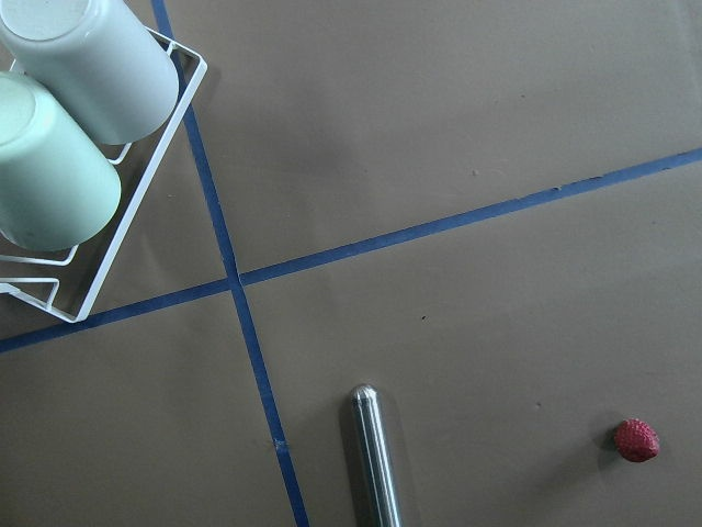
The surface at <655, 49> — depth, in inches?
15.9 in.
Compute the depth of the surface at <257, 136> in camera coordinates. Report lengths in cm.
40.0 cm.
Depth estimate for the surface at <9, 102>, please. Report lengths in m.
0.246 m.
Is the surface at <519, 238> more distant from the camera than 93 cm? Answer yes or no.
No.
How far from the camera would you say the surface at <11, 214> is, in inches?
10.8 in.
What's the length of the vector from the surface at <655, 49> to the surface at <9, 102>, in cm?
44.7 cm.
